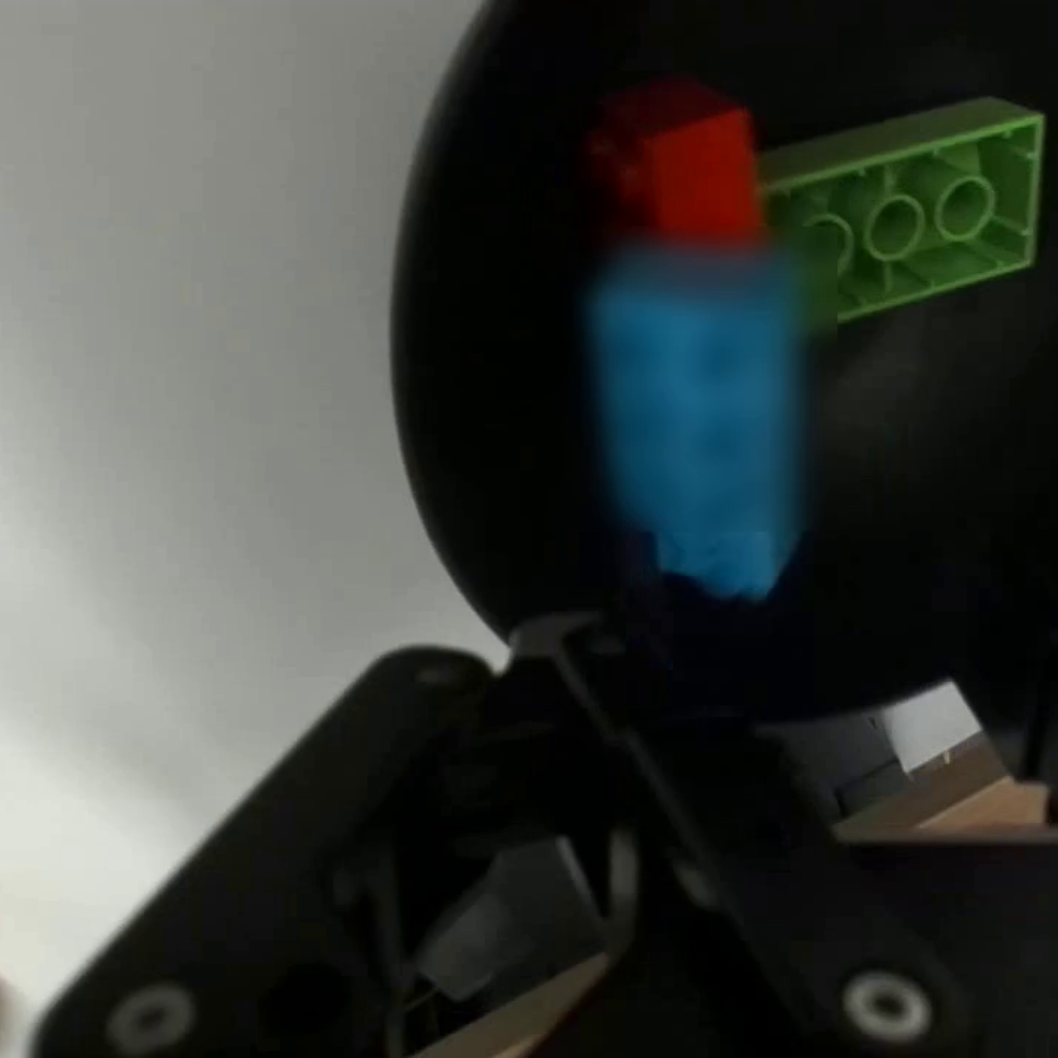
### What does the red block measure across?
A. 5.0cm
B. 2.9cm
B

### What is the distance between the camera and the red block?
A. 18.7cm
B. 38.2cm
A

